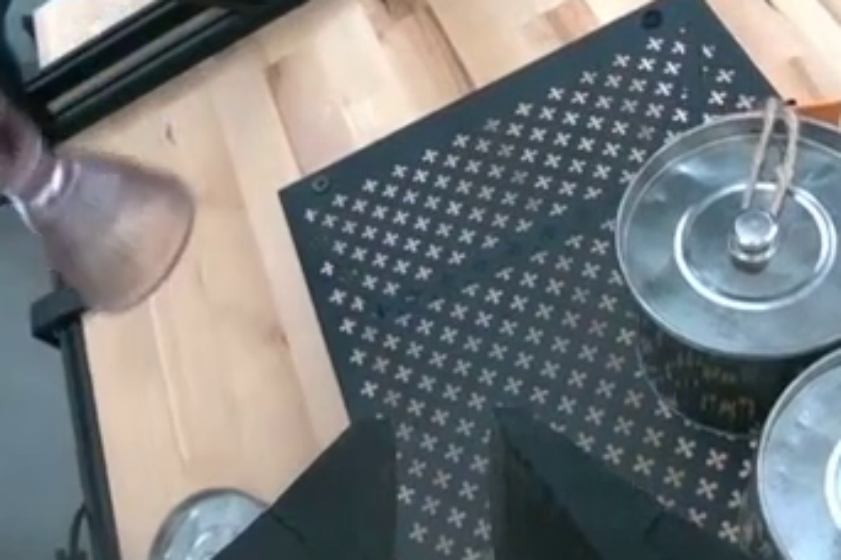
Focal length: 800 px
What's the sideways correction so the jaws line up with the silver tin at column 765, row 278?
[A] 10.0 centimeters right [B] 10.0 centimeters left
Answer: [A] 10.0 centimeters right
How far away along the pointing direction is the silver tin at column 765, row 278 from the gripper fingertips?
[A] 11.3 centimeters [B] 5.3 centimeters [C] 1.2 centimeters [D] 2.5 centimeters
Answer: [A] 11.3 centimeters
